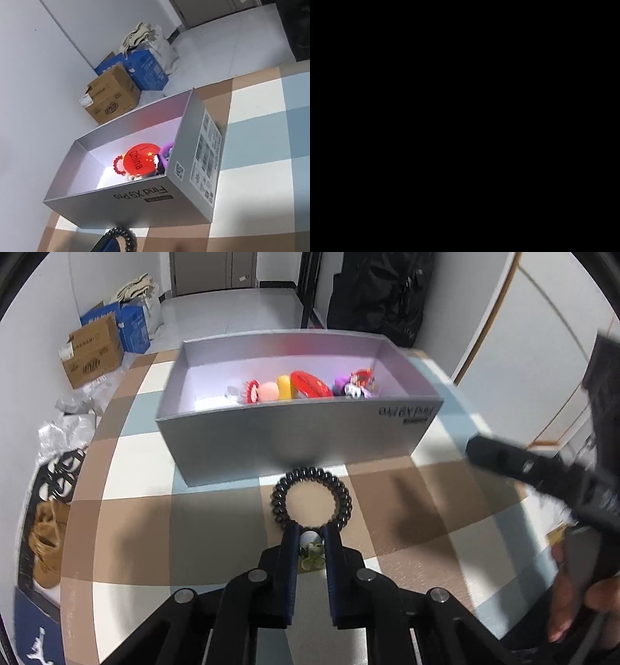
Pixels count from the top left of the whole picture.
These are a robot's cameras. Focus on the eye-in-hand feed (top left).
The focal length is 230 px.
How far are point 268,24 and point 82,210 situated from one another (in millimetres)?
1806

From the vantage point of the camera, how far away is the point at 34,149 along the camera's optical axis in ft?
3.362

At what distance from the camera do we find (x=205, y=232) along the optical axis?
15.5 cm

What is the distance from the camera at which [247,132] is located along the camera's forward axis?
0.680 ft

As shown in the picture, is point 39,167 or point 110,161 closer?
point 110,161

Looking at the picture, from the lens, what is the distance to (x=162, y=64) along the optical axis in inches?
62.77

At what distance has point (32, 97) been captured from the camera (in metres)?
1.065

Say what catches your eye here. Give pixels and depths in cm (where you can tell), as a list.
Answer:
- red disc (138,157): 23.3 cm
- bracelet (129,244)
- box (136,207): 16.9 cm

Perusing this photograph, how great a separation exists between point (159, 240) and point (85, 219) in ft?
0.306

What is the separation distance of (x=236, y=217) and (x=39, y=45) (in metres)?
1.346

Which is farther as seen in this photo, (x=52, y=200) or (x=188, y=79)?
(x=188, y=79)

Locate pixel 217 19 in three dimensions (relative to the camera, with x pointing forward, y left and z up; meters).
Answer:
(2.261, -0.590, 1.188)

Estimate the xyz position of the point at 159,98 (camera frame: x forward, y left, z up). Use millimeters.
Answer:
(1295, -21, 155)

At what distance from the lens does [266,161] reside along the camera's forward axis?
0.168 meters

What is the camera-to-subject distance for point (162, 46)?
1.596 m

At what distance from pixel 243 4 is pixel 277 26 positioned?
89.4 cm

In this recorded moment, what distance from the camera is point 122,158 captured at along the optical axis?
27.3 cm

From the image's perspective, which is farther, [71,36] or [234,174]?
[71,36]
